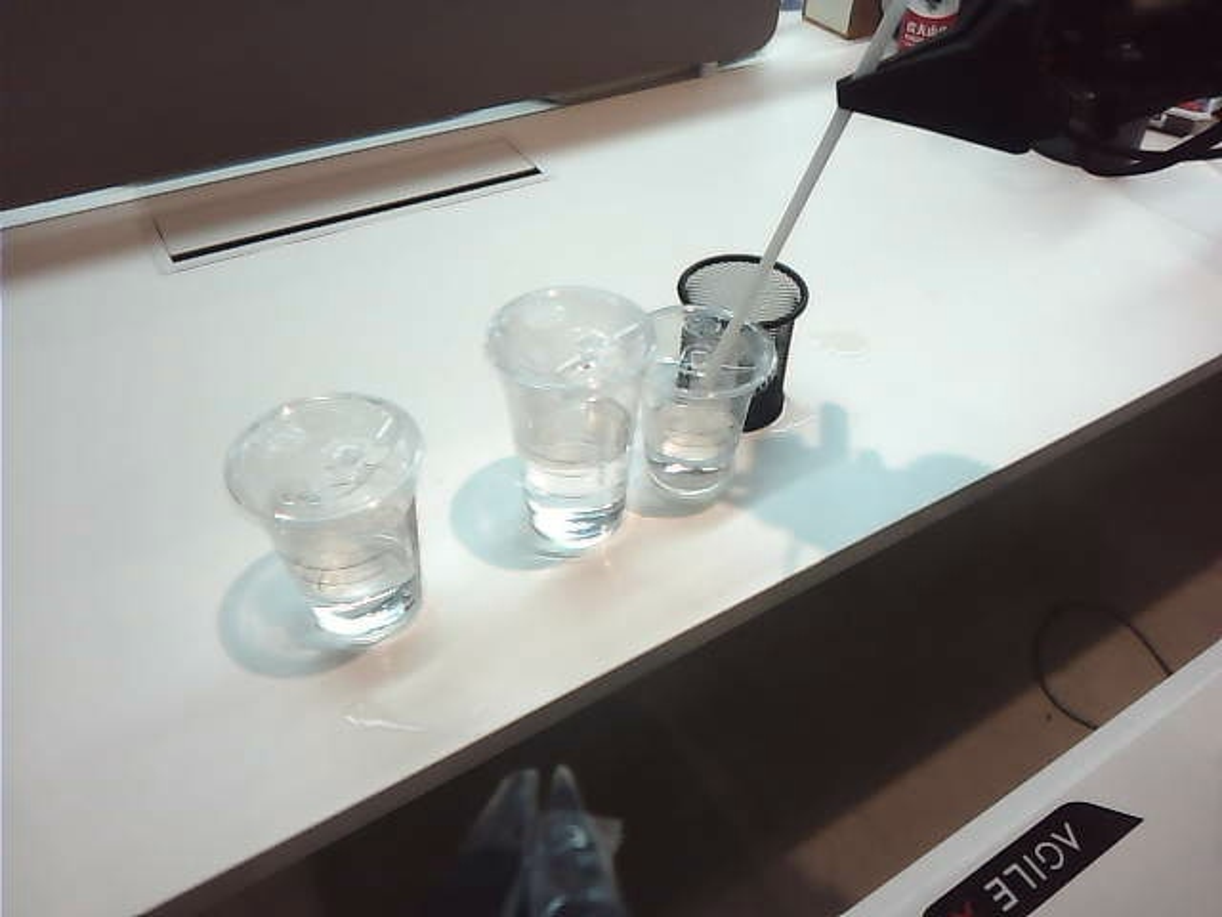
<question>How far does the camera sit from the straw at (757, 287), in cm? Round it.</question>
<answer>50 centimeters.</answer>
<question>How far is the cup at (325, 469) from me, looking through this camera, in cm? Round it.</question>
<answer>44 centimeters.</answer>
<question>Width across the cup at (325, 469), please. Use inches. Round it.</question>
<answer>3 inches.</answer>
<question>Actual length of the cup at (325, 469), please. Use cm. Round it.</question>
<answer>14 centimeters.</answer>
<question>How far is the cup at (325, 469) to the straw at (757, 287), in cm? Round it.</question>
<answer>26 centimeters.</answer>
